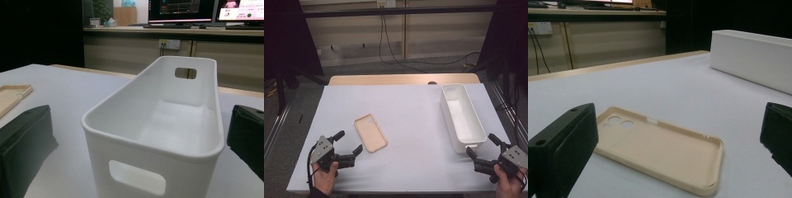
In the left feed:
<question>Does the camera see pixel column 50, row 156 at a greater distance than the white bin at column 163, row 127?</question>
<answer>No.</answer>
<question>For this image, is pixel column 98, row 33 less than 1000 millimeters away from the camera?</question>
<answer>No.</answer>
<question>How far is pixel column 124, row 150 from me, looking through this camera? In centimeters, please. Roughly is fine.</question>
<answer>Close to 12 centimeters.</answer>
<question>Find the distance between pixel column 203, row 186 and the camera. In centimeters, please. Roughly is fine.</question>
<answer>11 centimeters, roughly.</answer>
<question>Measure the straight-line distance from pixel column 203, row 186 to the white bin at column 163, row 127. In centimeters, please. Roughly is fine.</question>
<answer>Approximately 18 centimeters.</answer>
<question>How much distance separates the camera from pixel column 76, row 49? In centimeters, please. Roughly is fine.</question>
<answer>Its depth is about 146 centimeters.</answer>
